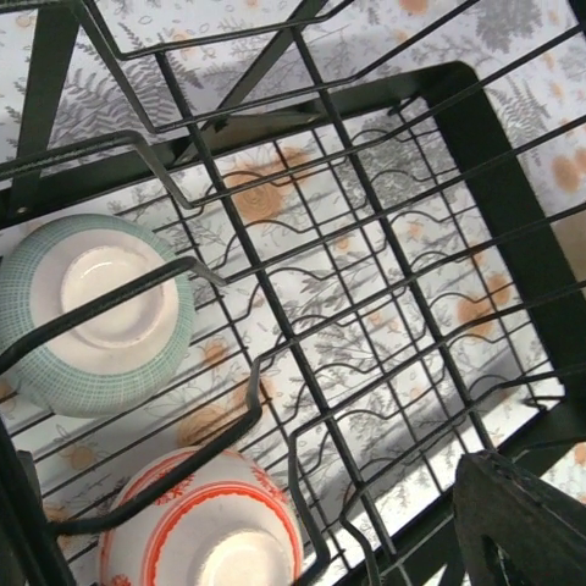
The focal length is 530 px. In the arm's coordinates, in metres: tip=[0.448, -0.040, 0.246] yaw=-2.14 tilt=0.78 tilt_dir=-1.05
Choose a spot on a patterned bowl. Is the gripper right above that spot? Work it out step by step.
Patterned bowl: at (109, 360)
Going straight down, the gripper lands at: (78, 440)
Gap right in the picture ~ 0.003 m
Gap up in the picture ~ 0.038 m
Picture right, in the arm's axes = (cos(yaw), sin(yaw)) = (cos(-2.14), sin(-2.14)) = (-0.539, -0.842)
Picture up, in the arm's axes = (-sin(yaw), cos(yaw)) = (0.842, -0.539)
Move = gap right * picture right + gap up * picture up = 0.003 * (-0.539, -0.842) + 0.038 * (0.842, -0.539) = (0.030, -0.023) m
New position = tip + move = (0.448, -0.040) + (0.030, -0.023) = (0.478, -0.063) m
Distance to move = sqrt(0.030**2 + (-0.023)**2) = 0.038 m
Lined up (within 0.02 m)? 0.038 >= 0.02, so no
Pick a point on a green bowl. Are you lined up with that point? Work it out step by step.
Green bowl: at (79, 393)
Going straight down, the gripper lands at: (78, 440)
Gap right in the picture ~ -0.008 m
Gap up in the picture ~ 0.023 m
Picture right, in the arm's axes = (cos(yaw), sin(yaw)) = (cos(-2.14), sin(-2.14)) = (-0.539, -0.842)
Picture up, in the arm's axes = (-sin(yaw), cos(yaw)) = (0.842, -0.539)
Move = gap right * picture right + gap up * picture up = -0.008 * (-0.539, -0.842) + 0.023 * (0.842, -0.539) = (0.024, -0.006) m
New position = tip + move = (0.448, -0.040) + (0.024, -0.006) = (0.472, -0.046) m
Distance to move = sqrt(0.024**2 + (-0.006)**2) = 0.025 m
Lined up (within 0.02 m)? 0.025 >= 0.02, so no
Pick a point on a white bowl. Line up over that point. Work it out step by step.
White bowl: at (213, 536)
Going straight down, the gripper lands at: (78, 440)
Gap right in the picture ~ 0.052 m
Gap up in the picture ~ -0.041 m
Picture right, in the arm's axes = (cos(yaw), sin(yaw)) = (cos(-2.14), sin(-2.14)) = (-0.539, -0.842)
Picture up, in the arm's axes = (-sin(yaw), cos(yaw)) = (0.842, -0.539)
Move = gap right * picture right + gap up * picture up = 0.052 * (-0.539, -0.842) + (-0.041) * (0.842, -0.539) = (-0.063, -0.022) m
New position = tip + move = (0.448, -0.040) + (-0.063, -0.022) = (0.385, -0.062) m
Distance to move = sqrt((-0.063)**2 + (-0.022)**2) = 0.067 m
Lined up already (within 0.02 m)? 0.067 >= 0.02, so no
